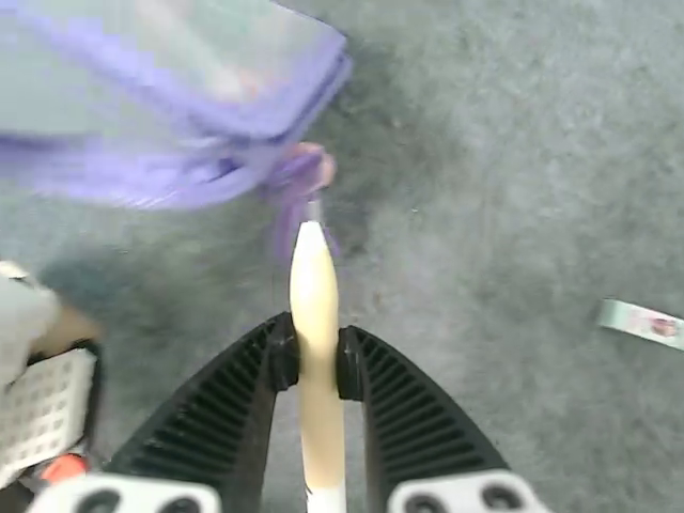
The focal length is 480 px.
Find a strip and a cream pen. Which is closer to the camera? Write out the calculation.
Strip: at (640, 321), depth ~ 29.0 cm
Cream pen: at (316, 321), depth ~ 11.7 cm
Compare the depths: 11.7 < 29.0
Closer to the camera: cream pen
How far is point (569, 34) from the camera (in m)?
0.292
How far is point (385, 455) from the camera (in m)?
0.087
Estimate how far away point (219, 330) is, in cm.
28.6
